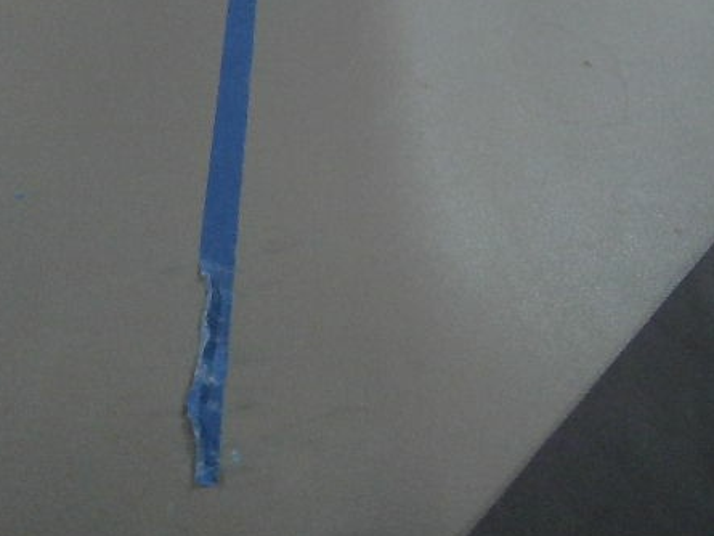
Question: Work out how far the surface at 212,142 is from the camera's viewpoint. Report lengths in centimetres.
Answer: about 23.1 centimeters

Question: Camera distance of the surface at 114,172? Report lengths in centimetres.
Answer: about 22.3 centimeters

Question: Measure how far the surface at 212,142 and the surface at 169,44 are from each other. Report lengths in centimetres.
Answer: about 4.5 centimeters

Question: Which is more close to camera, the surface at 263,5 or the surface at 517,345?
Answer: the surface at 517,345

Question: I want to know how far the surface at 267,485 is from the camera. Report lengths in centimetres.
Answer: about 18.0 centimeters

Question: How far into the scene is the surface at 507,519, counting from the camera? Report lengths in centimetres.
Answer: about 17.8 centimeters

Question: What's the distance to the surface at 169,44 from the camera position? Report lengths in centimetres.
Answer: about 25.0 centimeters

